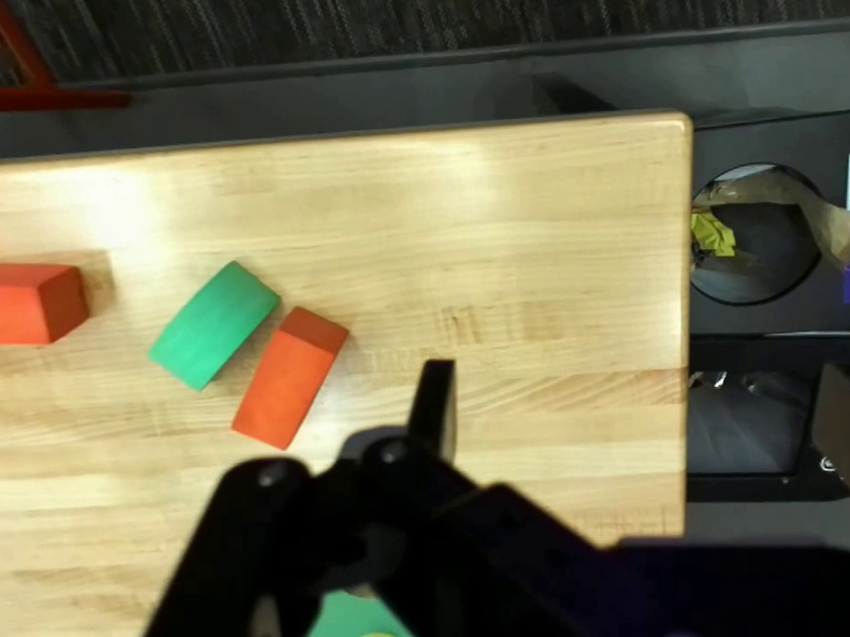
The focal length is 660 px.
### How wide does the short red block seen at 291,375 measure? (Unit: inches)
1.4

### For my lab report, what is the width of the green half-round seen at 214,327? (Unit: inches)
1.4

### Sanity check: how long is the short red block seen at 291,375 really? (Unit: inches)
3.2

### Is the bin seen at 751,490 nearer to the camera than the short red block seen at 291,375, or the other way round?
short red block

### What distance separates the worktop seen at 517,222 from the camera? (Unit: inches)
15.1

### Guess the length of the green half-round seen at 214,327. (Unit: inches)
2.8

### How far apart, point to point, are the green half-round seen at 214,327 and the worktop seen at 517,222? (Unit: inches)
7.1

